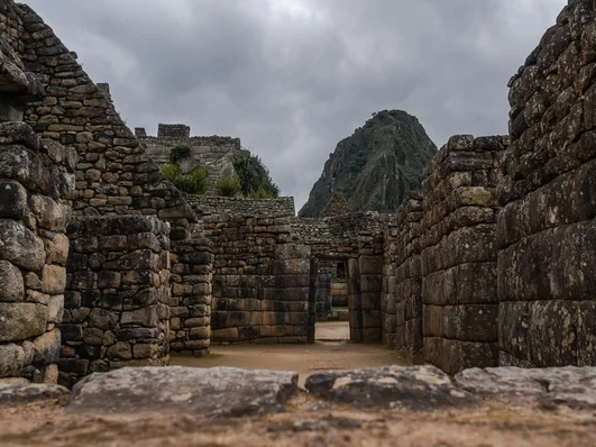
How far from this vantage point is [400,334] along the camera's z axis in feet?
39.6

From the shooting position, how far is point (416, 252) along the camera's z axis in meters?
10.1

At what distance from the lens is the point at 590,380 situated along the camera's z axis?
2322mm

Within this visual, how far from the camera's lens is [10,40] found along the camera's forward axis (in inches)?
467

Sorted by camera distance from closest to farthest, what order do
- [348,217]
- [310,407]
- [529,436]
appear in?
[529,436], [310,407], [348,217]

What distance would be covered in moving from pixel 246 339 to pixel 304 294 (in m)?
2.07

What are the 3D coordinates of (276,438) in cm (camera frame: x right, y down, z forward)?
(-7, 72, 187)

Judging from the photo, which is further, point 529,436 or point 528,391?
point 528,391

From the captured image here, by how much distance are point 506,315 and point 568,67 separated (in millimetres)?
2105

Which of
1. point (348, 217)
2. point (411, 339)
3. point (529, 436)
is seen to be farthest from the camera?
point (348, 217)

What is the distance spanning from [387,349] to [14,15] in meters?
11.5

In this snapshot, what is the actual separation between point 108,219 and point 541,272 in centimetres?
654

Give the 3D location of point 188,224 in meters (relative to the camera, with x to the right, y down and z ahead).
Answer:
(-2.44, 0.01, 12.43)

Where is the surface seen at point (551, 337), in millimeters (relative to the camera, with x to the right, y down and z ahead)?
(1768, 794, 3872)

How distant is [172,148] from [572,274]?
2988cm

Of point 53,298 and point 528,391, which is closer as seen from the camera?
point 528,391

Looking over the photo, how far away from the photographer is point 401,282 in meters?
11.7

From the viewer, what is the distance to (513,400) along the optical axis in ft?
7.29

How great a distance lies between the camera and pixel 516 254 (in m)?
4.65

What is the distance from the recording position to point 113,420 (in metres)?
2.10

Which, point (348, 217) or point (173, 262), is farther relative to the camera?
point (348, 217)

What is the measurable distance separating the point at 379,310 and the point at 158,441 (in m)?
15.1

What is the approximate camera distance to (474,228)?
6656mm
